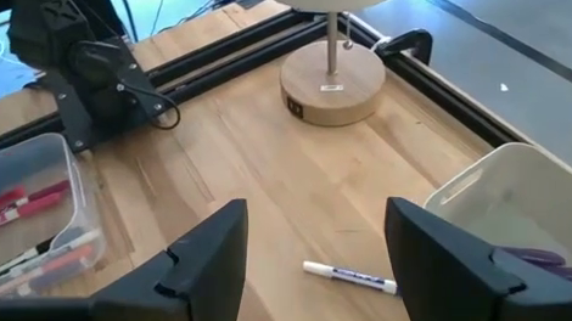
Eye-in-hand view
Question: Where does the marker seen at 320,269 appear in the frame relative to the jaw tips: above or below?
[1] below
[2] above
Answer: 1

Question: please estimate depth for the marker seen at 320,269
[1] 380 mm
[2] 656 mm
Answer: 1

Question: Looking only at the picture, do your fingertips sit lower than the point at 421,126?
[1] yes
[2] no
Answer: 1

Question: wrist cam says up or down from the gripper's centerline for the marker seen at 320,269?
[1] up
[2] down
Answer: 2

